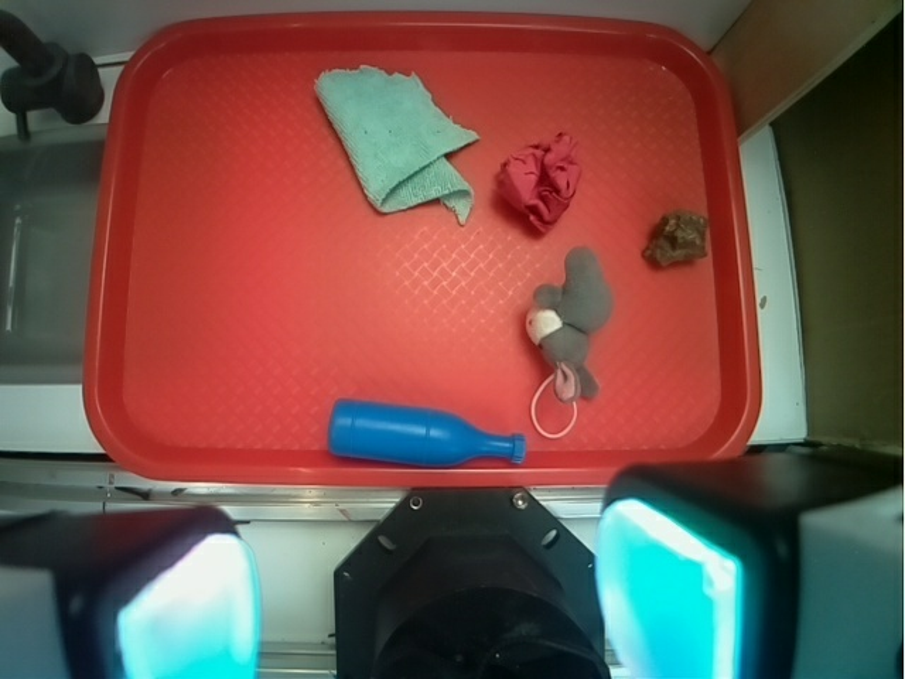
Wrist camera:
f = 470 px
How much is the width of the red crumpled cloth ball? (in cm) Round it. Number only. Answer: 5
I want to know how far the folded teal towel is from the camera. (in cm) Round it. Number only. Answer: 30
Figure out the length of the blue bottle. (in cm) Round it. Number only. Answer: 11
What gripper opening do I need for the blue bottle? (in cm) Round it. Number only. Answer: 3
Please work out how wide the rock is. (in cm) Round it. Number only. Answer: 3
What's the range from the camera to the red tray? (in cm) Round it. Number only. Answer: 29
